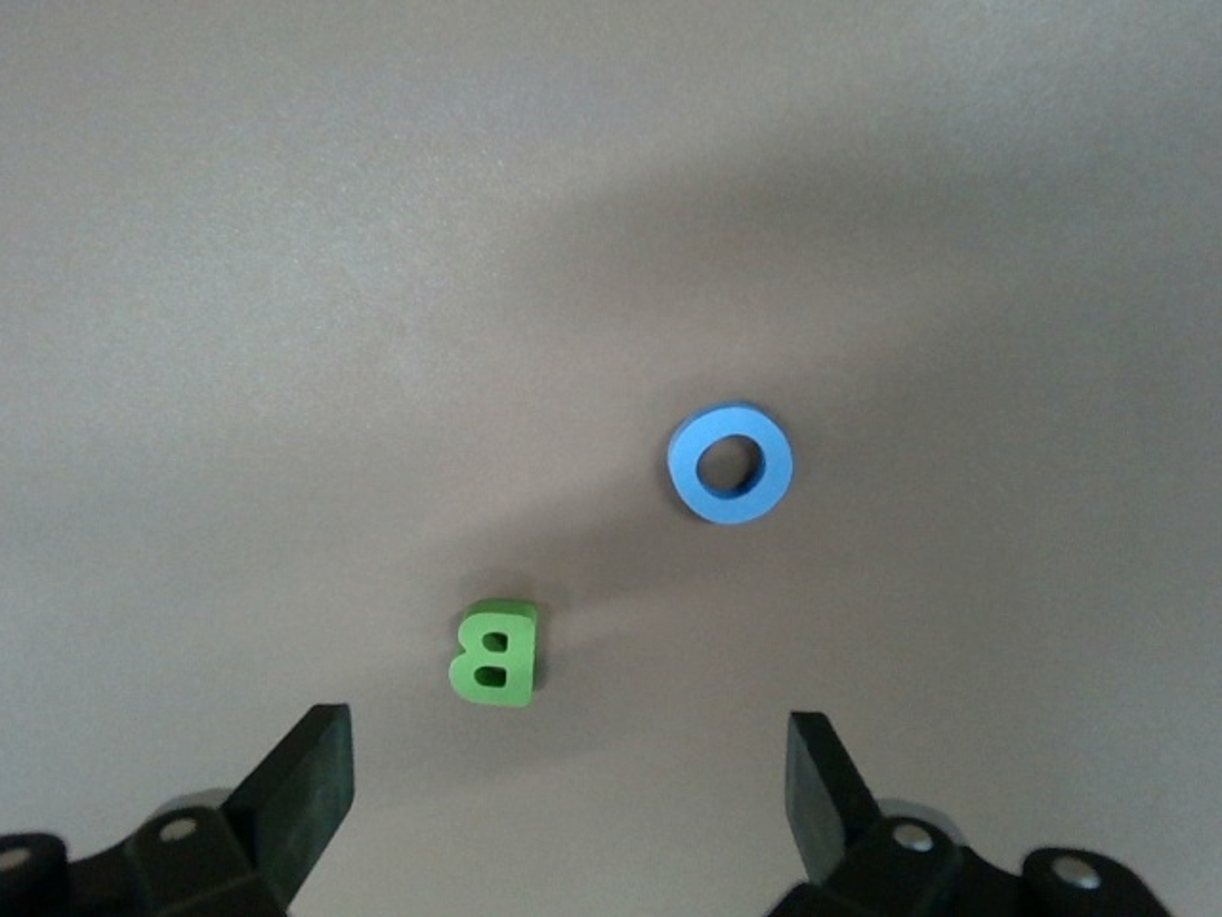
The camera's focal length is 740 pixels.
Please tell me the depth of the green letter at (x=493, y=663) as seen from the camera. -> Roughly 0.219 m
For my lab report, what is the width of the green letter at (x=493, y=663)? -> Roughly 0.021 m
